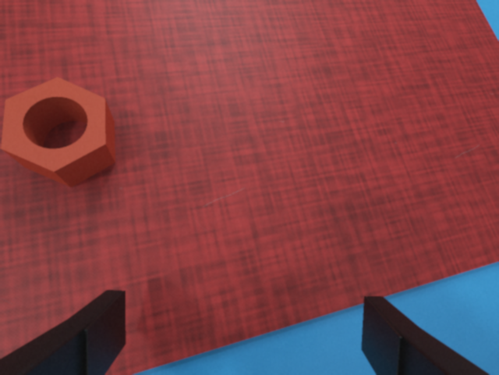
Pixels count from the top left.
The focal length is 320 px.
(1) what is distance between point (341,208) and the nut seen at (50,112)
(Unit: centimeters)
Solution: 14.8 centimeters
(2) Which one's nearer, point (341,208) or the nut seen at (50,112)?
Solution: The nut seen at (50,112)
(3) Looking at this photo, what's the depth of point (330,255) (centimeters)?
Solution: 15.8 centimeters
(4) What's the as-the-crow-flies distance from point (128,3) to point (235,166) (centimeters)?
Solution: 11.5 centimeters
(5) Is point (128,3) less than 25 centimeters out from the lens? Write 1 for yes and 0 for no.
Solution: 1
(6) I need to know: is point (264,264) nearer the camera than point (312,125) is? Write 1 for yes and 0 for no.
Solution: 1
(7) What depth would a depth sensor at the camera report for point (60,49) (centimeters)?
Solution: 16.5 centimeters
